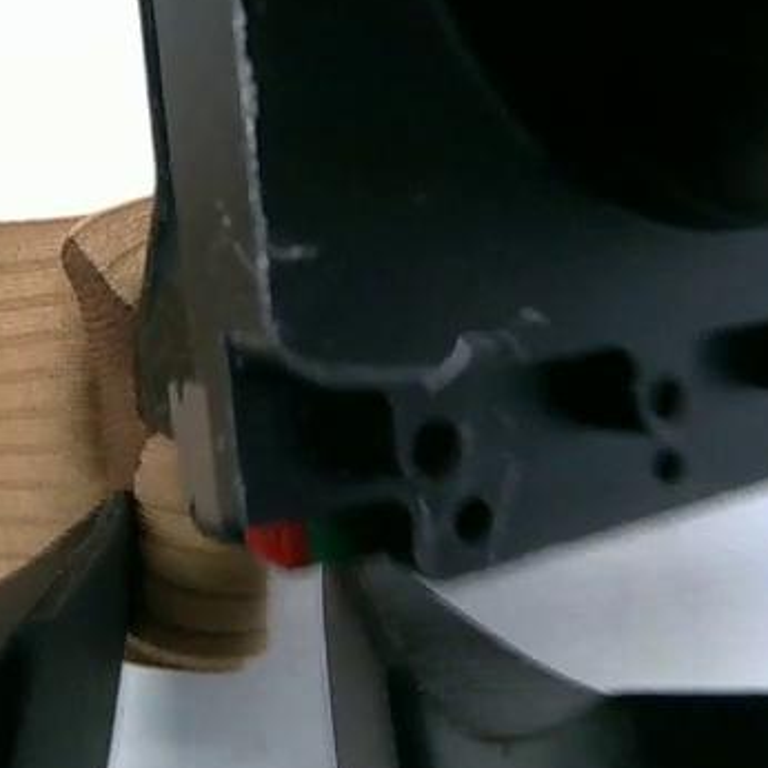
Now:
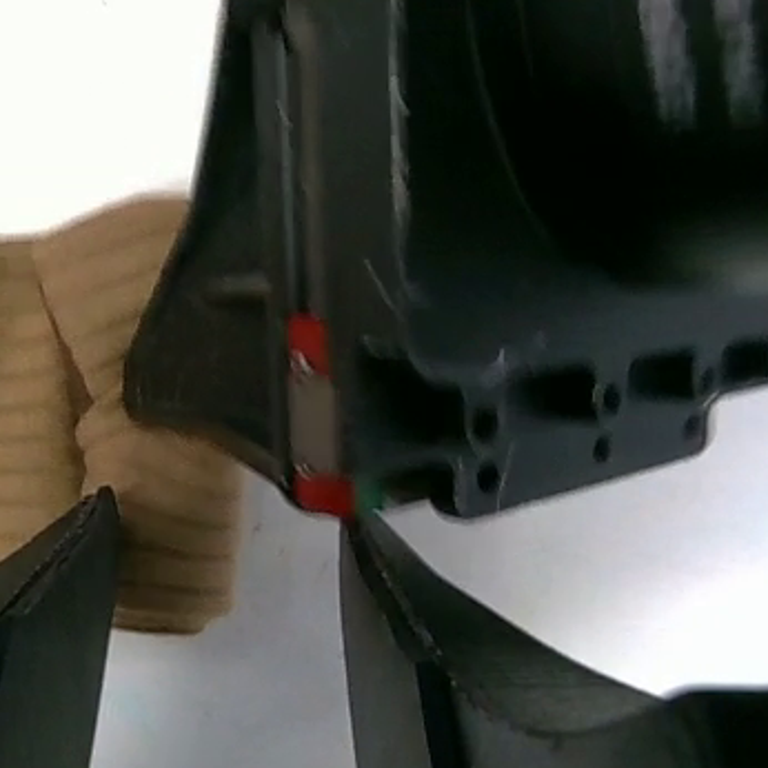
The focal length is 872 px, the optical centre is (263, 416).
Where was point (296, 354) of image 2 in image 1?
moved
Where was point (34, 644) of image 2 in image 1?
on the gripper
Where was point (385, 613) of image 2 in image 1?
on the gripper
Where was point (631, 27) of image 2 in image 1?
moved
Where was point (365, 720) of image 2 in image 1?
on the gripper
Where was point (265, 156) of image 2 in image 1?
moved
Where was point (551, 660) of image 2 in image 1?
on the gripper
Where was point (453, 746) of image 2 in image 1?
on the gripper
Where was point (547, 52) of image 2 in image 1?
moved
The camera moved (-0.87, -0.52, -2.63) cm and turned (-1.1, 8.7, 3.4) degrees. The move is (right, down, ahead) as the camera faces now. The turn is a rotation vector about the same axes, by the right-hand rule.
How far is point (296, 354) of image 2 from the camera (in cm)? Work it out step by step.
Match in image 1: it moved, so can't triangulate
Depth by eye ≈ 8.6 cm
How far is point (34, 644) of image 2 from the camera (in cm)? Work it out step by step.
Match in image 1: it moves with the camera, so can't triangulate
Depth by eye ≈ 9.5 cm
